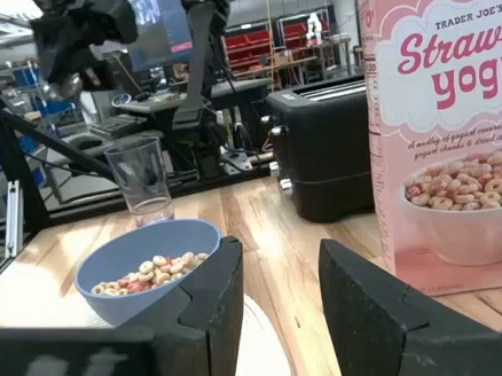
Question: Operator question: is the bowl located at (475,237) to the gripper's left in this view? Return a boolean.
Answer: false

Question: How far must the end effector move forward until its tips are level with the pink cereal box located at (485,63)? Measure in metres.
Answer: 0.175 metres

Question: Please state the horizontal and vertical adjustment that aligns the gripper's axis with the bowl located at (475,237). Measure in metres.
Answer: right 0.174 metres, then down 0.089 metres

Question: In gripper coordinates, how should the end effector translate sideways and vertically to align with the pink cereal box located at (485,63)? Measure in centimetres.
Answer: right 15.0 centimetres, then up 4.8 centimetres

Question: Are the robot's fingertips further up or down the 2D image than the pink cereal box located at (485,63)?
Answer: down

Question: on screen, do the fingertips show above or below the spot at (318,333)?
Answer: above

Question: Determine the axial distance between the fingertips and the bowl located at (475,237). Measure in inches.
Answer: 7.1 inches

